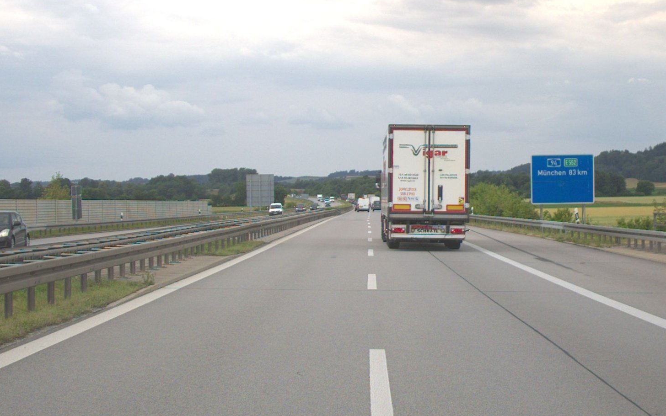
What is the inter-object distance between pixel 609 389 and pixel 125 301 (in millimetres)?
11624

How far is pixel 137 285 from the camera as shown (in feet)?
85.6

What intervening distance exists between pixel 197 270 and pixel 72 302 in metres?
10.5

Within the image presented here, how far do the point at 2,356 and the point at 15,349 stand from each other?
0.76 m

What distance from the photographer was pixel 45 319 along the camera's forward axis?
63.9 feet

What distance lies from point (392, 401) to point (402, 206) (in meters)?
36.4

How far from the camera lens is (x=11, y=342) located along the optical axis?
16632 mm

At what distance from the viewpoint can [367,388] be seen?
42.6ft

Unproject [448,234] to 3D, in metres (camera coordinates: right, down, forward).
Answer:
(3.61, 0.81, 48.88)

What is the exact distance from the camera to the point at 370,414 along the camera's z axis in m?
11.4

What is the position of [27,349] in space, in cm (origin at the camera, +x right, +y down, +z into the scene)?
(-313, 144, 1610)

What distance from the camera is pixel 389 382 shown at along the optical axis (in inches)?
529

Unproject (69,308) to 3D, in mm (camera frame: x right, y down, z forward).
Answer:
(-3680, 1393, 21909)

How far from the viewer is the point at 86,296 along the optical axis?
24.4 meters

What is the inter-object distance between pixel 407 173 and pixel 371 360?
33.2m

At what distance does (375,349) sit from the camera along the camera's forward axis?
16.6 meters

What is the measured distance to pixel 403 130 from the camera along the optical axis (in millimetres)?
48396
